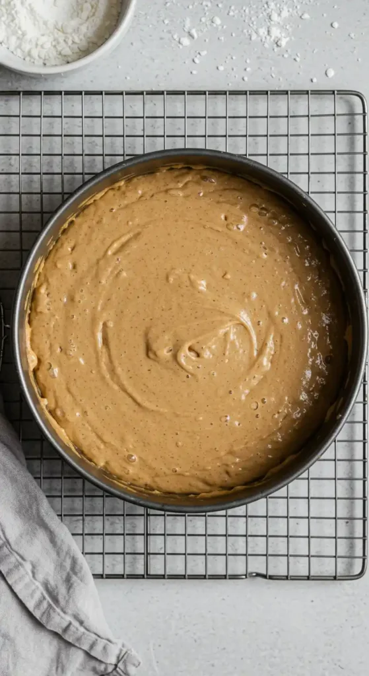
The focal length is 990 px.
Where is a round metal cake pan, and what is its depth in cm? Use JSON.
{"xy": [339, 265], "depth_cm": 65.9}
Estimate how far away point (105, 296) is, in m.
0.661
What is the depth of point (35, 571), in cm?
68.5
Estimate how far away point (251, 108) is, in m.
0.737
